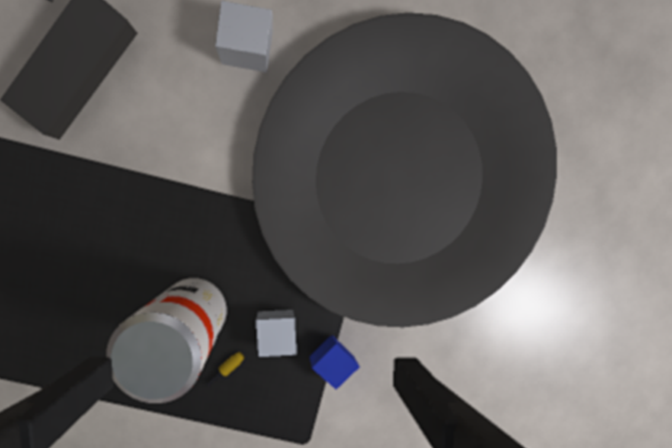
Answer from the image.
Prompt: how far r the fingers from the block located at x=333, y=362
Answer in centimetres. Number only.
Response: 23.4

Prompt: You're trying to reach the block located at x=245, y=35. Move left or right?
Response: left

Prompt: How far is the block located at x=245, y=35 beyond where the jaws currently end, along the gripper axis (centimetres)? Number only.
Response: 20.0

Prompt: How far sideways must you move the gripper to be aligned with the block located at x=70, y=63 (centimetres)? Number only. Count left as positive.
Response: 14.6

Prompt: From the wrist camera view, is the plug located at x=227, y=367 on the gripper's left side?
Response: yes

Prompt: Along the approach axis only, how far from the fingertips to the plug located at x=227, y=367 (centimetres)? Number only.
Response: 23.4

